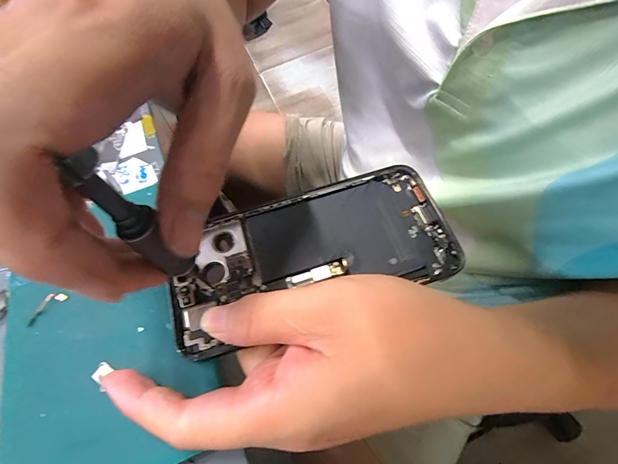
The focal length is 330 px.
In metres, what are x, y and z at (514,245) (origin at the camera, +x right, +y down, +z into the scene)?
(0.159, 0.010, 0.253)

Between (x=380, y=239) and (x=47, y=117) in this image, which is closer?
(x=47, y=117)

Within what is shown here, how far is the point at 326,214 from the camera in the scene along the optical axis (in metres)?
0.20

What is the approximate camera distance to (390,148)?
32.9cm

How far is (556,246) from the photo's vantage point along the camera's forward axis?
223mm

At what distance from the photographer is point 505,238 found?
0.838 feet

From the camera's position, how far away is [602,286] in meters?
0.22

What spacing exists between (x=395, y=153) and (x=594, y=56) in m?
0.18

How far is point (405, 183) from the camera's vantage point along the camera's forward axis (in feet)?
0.69

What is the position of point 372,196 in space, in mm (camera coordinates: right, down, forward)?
(39, -22, 202)

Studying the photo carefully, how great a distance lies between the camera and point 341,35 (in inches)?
12.16

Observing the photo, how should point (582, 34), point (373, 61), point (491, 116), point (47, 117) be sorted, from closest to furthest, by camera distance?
point (47, 117) → point (582, 34) → point (491, 116) → point (373, 61)

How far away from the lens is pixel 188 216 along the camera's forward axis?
0.406 feet

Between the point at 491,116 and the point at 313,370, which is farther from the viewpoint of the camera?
the point at 491,116

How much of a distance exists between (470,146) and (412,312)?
155 millimetres

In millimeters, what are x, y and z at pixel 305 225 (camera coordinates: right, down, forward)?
(-2, -4, 195)

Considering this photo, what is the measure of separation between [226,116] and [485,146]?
18.0 cm

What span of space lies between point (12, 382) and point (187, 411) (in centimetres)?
10.8

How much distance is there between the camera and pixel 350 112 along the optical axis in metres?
0.36

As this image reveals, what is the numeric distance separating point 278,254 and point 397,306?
7.9cm

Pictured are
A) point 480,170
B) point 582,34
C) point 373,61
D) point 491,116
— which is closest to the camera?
point 582,34

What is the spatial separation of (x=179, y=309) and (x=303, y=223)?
8.3cm

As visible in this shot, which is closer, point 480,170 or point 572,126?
point 572,126
